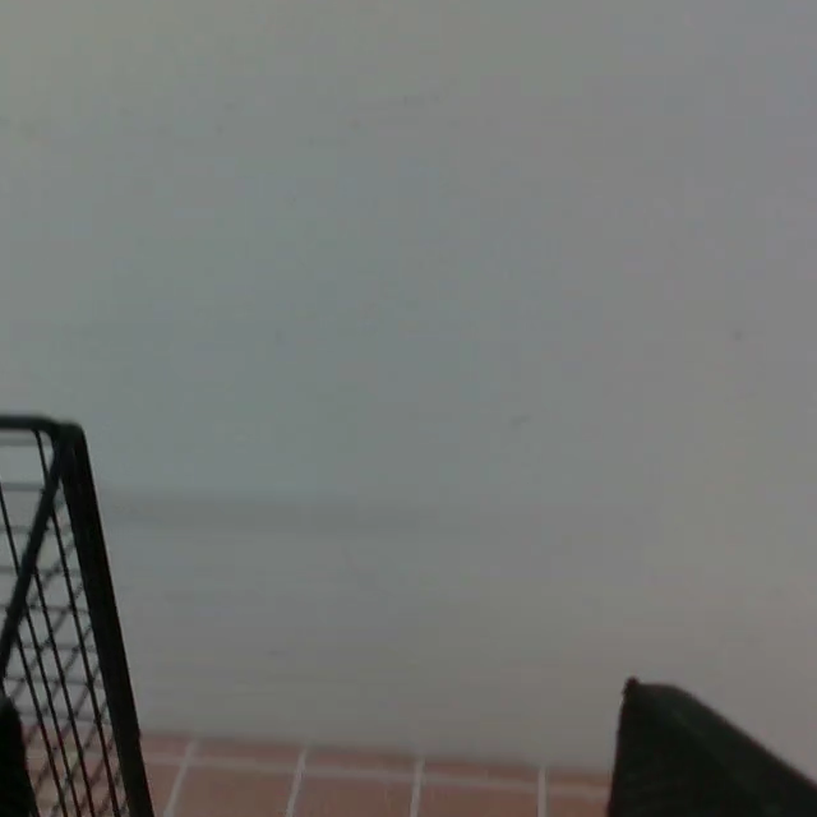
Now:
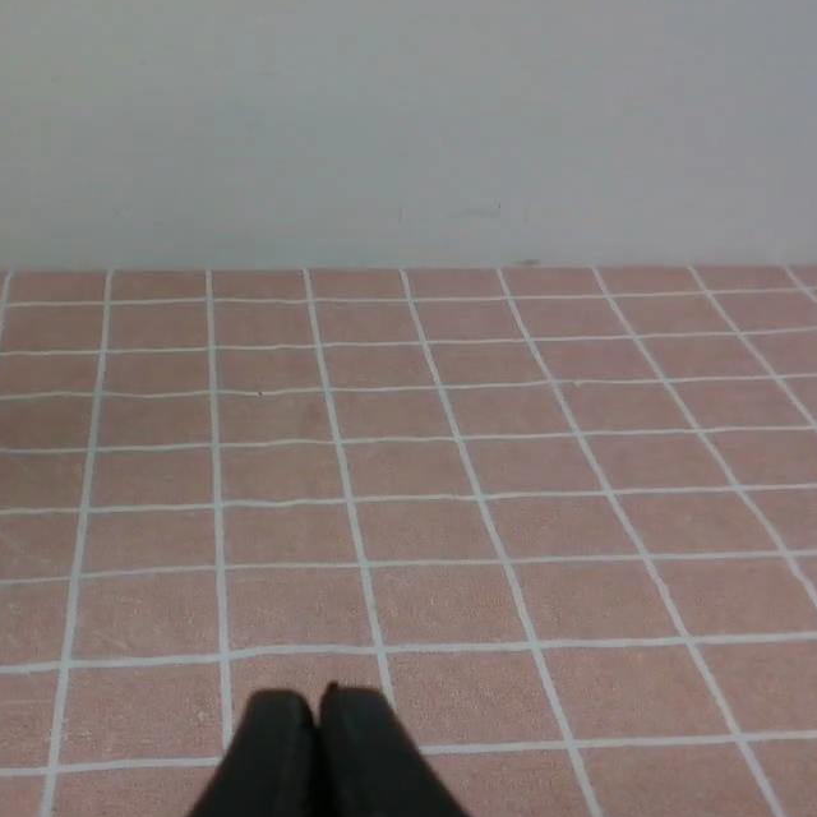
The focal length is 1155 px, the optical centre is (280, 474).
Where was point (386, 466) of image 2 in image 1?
out of view
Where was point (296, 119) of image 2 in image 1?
[792, 637]
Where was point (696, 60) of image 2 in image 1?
out of view
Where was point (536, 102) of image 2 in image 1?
out of view
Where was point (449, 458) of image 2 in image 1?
out of view
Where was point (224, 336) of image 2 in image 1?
out of view
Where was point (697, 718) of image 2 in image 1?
out of view
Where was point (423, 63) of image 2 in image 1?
out of view
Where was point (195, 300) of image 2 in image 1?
out of view
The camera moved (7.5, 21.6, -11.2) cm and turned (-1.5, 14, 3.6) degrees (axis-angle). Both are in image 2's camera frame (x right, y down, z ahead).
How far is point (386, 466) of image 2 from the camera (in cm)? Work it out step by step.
In image 1: out of view, so can't triangulate
Depth by eye: about 45.8 cm
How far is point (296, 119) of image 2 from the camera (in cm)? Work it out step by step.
In image 1: (792, 637)
Lens distortion: small
Corrected for the turn = (792, 637) rotated by (1.5, -14, -3.6) degrees = (488, 574)
Disparity in y = 574 - 119 = 455 px
Pixels from centre = 574 - 474 = 100 px
Depth = (focal length * move down - pixels from centre * move ahead) / disparity = (1155 * 21.6 - 100 * (-11.2)) / 455 = (24948 - (-1120)) / 455 = 26068 / 455 = 57.3 cm
